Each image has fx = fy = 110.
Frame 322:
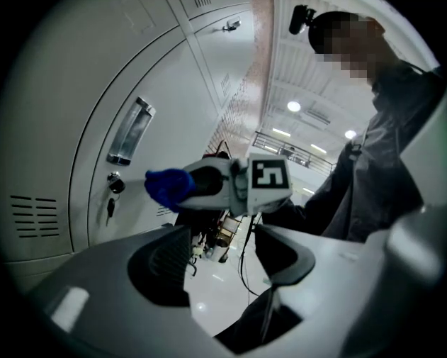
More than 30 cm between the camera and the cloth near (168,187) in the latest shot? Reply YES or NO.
NO
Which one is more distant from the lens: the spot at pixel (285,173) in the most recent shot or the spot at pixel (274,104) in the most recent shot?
the spot at pixel (274,104) in the most recent shot
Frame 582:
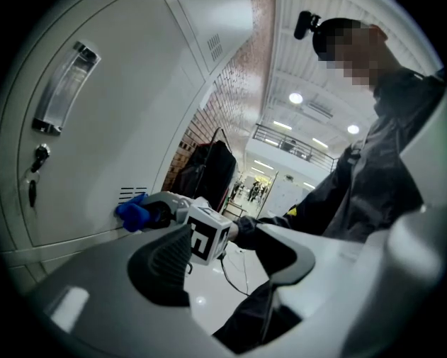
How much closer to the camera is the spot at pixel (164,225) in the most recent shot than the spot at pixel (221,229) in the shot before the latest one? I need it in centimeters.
162.2 cm
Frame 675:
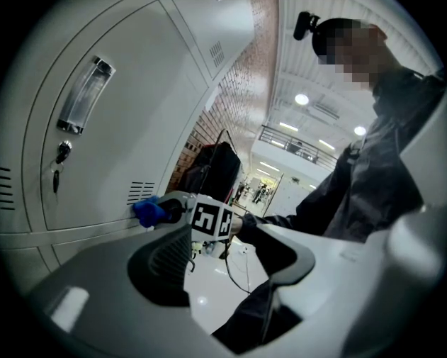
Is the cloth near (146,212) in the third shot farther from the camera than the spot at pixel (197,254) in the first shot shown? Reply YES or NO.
NO
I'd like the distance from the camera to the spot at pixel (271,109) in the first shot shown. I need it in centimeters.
roughly 432.5 cm
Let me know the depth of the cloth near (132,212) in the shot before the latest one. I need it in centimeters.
roughly 16.4 cm
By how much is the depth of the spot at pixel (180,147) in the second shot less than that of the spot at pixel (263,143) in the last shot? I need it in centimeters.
394.6 cm
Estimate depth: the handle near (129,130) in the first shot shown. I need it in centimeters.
roughly 12.2 cm
